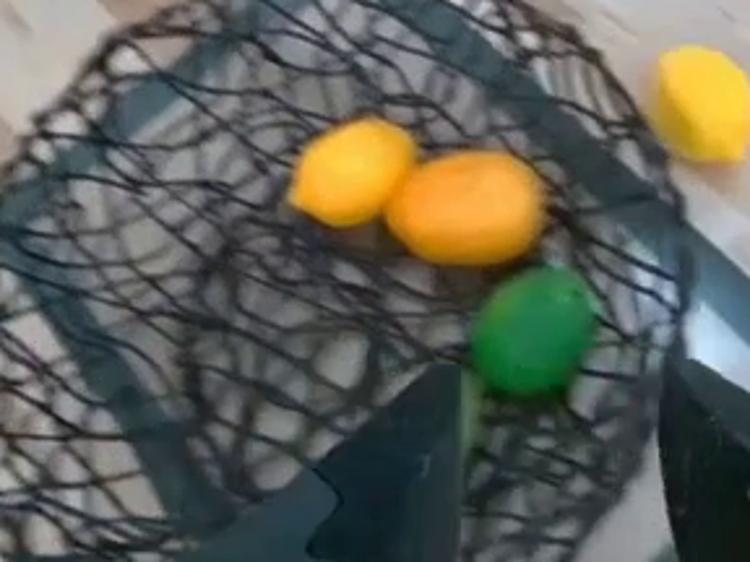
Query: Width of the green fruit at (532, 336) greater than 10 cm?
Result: no
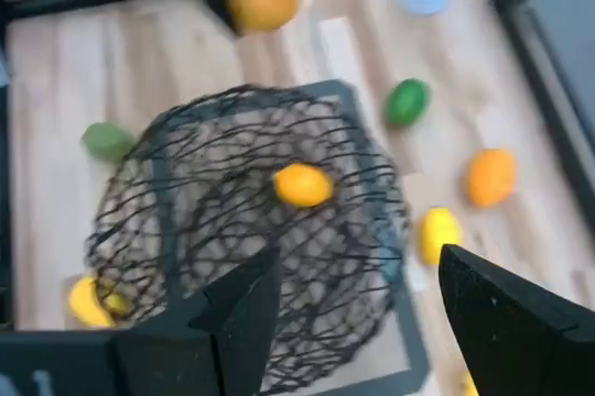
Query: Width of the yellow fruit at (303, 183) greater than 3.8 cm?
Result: yes
